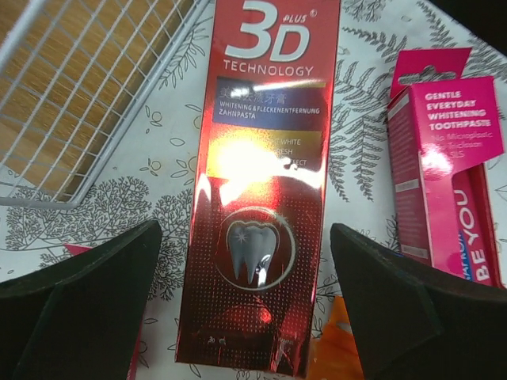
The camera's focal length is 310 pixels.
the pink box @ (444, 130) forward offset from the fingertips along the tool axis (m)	0.021
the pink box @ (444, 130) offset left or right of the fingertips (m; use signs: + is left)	-0.083
